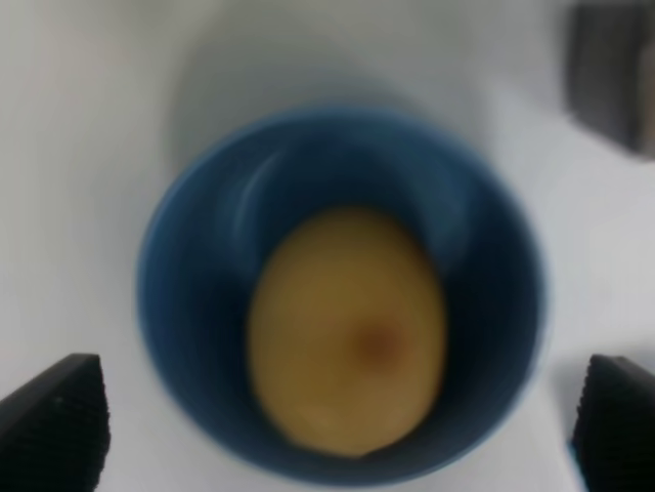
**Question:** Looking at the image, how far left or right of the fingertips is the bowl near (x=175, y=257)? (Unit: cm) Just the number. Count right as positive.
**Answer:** -4.8

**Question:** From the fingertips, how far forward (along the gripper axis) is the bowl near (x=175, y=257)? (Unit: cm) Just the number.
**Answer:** 8.0

